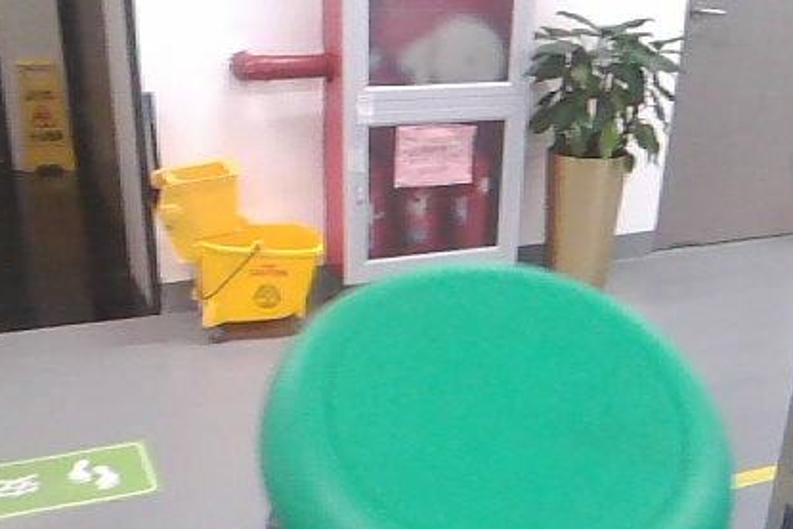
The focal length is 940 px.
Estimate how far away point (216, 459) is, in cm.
242.2
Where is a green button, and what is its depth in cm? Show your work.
Pixel: (495, 463)
Opposite edges: (262, 465), (728, 465)
Apparent size = 728 - 262 = 466 px
Actual size ~ 4.2 cm
Depth = focal length * actual size / apparent size = 940 * 4.2 / 466 = 8.5 cm
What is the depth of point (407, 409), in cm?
8.5
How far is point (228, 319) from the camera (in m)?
3.11
